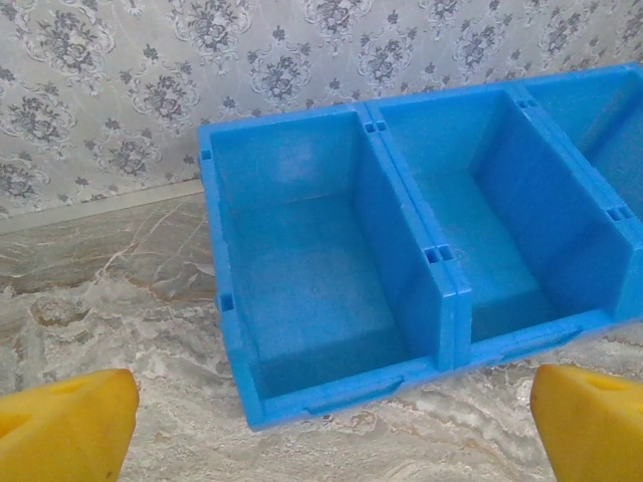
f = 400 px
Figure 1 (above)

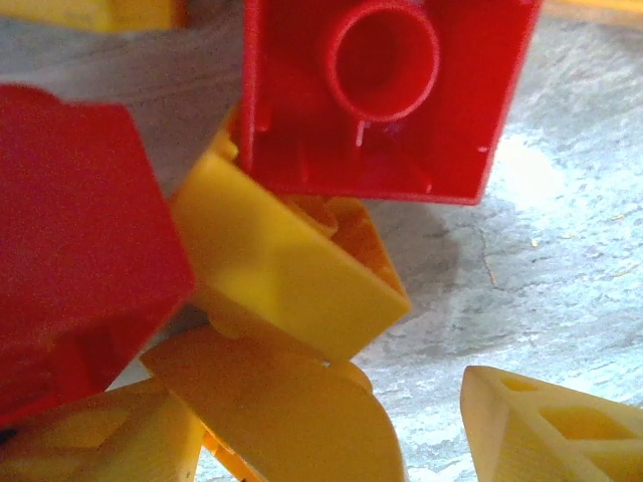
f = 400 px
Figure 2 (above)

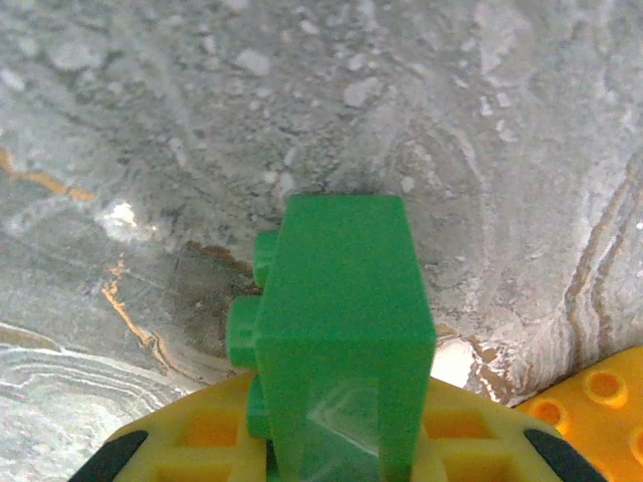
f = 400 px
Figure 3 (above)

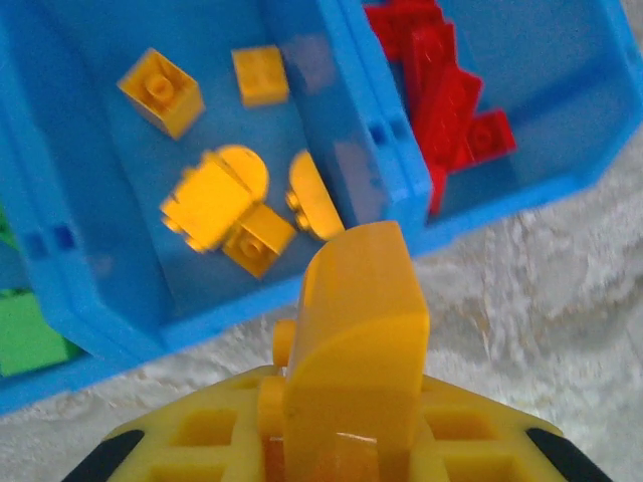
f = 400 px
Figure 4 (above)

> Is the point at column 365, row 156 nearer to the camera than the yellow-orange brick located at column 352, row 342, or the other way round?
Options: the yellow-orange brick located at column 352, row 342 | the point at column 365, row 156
the yellow-orange brick located at column 352, row 342
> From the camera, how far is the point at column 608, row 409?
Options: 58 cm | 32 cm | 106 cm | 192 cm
32 cm
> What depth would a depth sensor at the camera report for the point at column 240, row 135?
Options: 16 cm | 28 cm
28 cm
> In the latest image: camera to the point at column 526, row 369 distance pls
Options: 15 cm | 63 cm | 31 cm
31 cm
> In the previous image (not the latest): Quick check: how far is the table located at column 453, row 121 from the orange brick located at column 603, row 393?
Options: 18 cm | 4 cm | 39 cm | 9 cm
9 cm
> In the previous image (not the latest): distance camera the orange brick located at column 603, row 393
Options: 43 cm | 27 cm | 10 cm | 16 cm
10 cm
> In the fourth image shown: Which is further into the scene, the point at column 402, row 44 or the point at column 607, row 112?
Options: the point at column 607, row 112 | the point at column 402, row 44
the point at column 402, row 44
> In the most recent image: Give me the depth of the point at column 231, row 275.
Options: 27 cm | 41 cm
27 cm
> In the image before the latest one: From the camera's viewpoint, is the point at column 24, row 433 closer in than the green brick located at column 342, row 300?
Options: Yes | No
No
